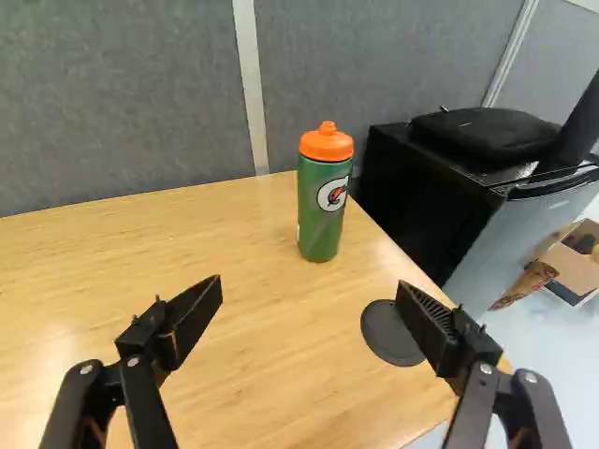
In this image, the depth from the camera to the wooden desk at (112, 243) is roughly 42.4 cm.
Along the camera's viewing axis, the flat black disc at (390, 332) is 31.9 cm out.
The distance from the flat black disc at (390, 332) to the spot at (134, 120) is 65.0 cm.
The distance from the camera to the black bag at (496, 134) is 50.4 cm.
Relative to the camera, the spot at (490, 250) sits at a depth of 52.4 cm.
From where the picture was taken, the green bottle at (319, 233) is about 35.5 cm away.
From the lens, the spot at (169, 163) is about 56.0 cm away.
